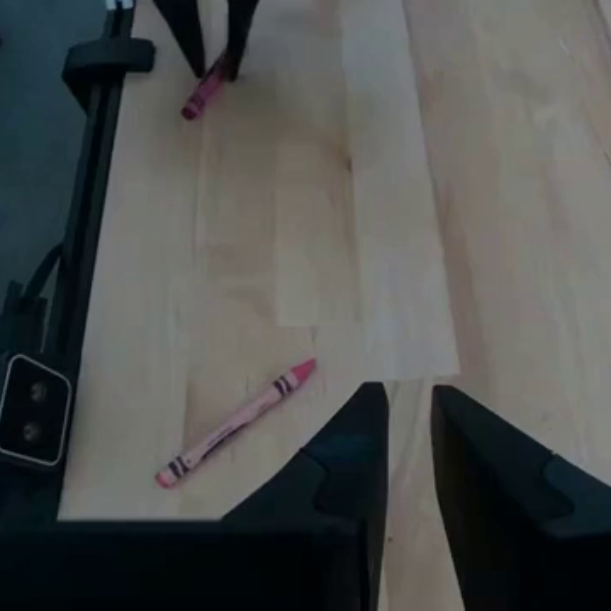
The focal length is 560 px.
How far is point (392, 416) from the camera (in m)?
0.270
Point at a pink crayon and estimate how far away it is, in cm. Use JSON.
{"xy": [173, 472], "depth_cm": 26.0}
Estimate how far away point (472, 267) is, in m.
0.303
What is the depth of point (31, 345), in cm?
26.5
